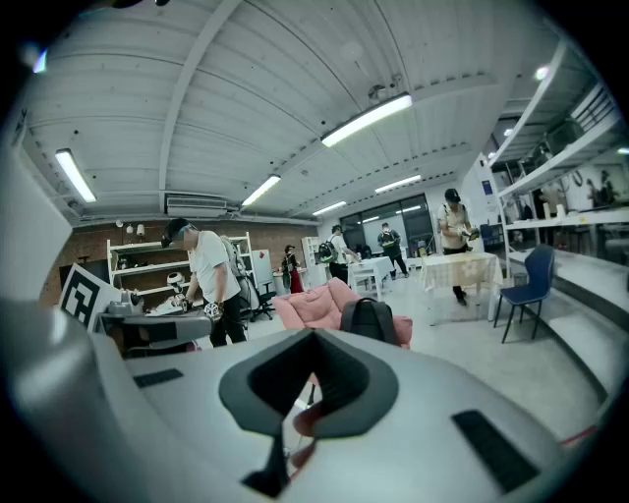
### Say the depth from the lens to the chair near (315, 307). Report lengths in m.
about 1.012 m

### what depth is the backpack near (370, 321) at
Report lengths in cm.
about 77.4 cm

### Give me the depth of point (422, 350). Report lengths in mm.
about 1116 mm

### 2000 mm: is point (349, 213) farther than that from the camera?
yes

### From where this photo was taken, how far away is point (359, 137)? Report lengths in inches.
about 80.0 in

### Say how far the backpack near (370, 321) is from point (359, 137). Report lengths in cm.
about 267.5 cm

